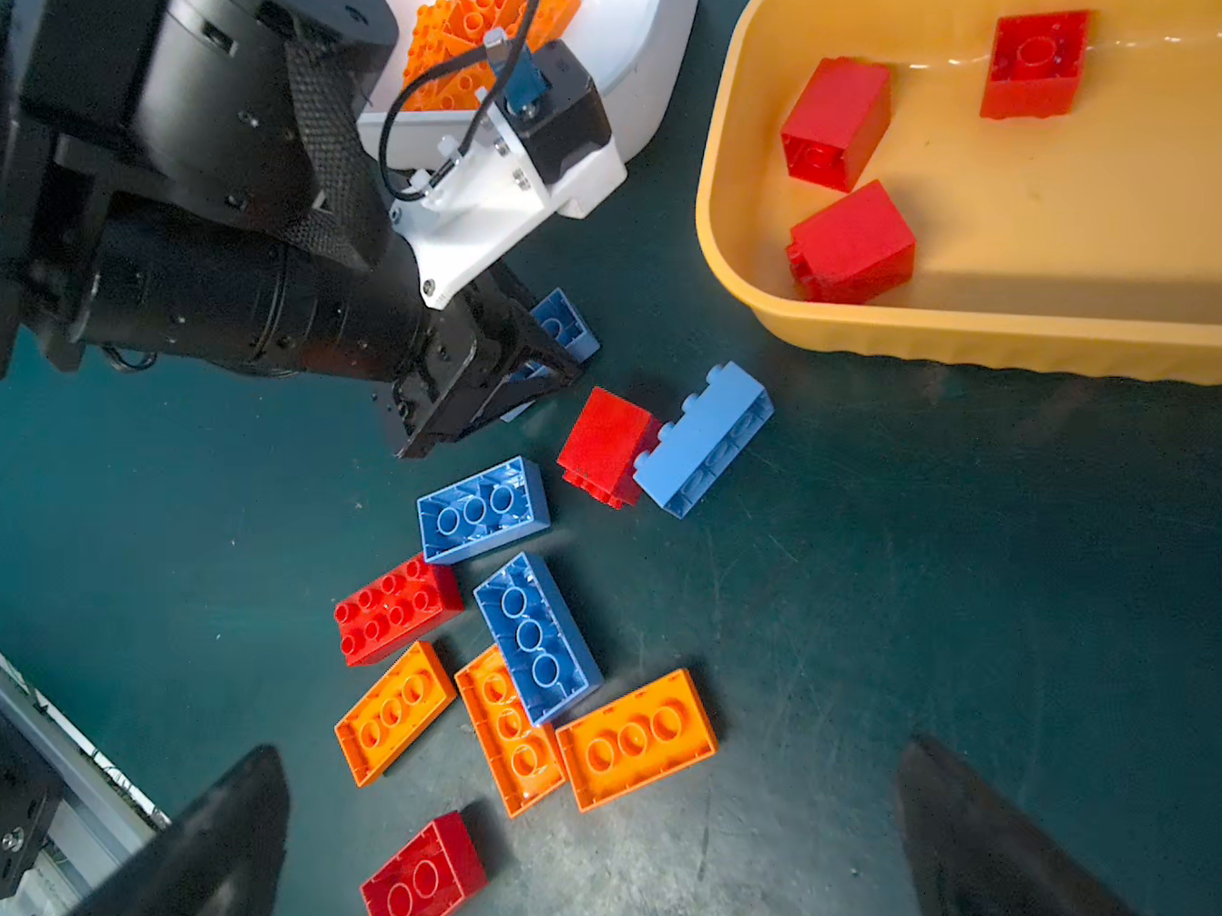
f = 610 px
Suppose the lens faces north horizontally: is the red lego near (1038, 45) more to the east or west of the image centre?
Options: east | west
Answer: east
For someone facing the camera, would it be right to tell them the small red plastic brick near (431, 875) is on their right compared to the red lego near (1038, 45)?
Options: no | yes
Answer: yes
